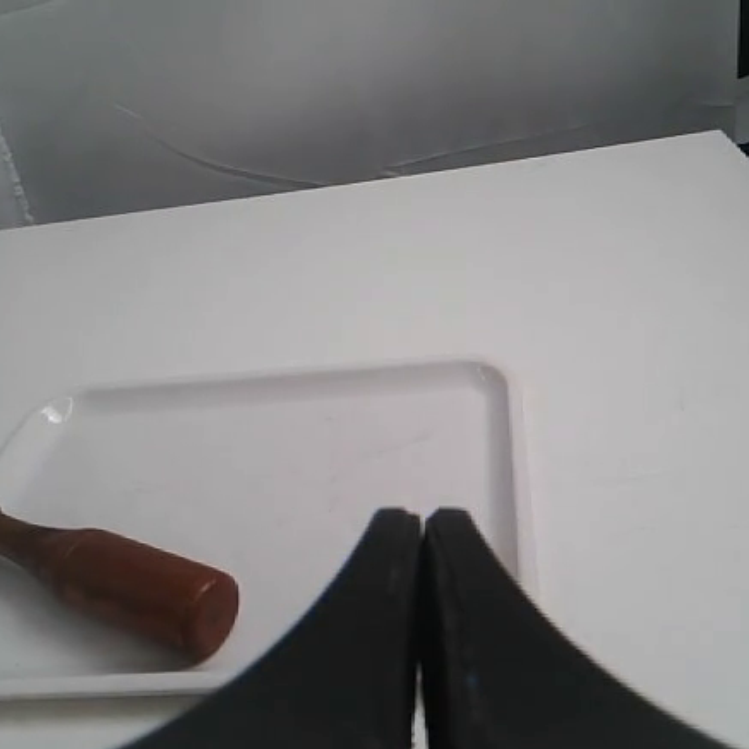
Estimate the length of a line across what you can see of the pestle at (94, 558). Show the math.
Real size ≈ 3.1 cm
Edges: (72, 609), (107, 531)
Size in the image = √((107 − 72)² + (609 − 531)²) = 85 px
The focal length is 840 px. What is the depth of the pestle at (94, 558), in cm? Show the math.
Distance from the camera = focal length × real size ÷ size in the image = 840 × 3.1 ÷ 85 = 30.6 cm
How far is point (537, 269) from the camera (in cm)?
52.1
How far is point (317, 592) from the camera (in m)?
0.33
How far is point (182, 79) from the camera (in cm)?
72.8
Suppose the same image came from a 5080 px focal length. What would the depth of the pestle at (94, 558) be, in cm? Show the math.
Distance from the camera = focal length × real size ÷ size in the image = 5080 × 3.1 ÷ 85 = 185.3 cm
